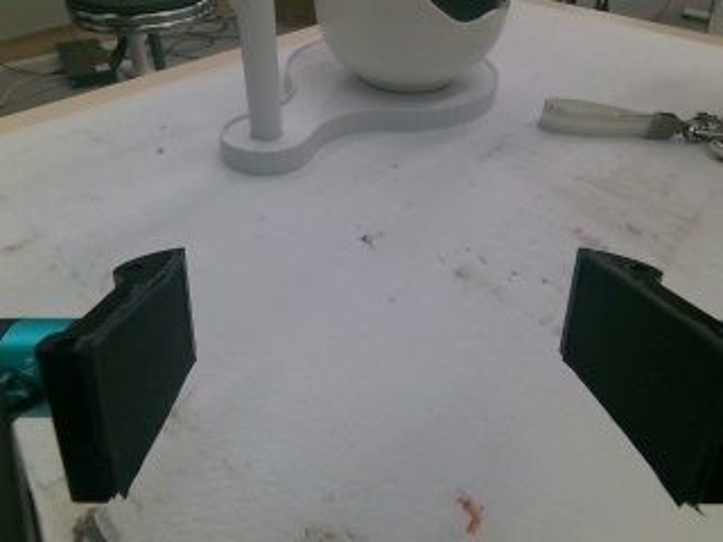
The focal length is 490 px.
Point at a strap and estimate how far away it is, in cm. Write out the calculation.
Location: (575, 118)
Endpoints: (542, 112), (679, 131)
Span in pixels = √((679 - 542)² + (131 - 112)²) = 138 px
Real span ≈ 9.3 cm
Depth = focal length · real span / span in pixels = 490 · 9.3 / 138 = 33.0 cm
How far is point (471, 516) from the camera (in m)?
0.15
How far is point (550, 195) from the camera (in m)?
0.29
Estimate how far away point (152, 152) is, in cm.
31.6
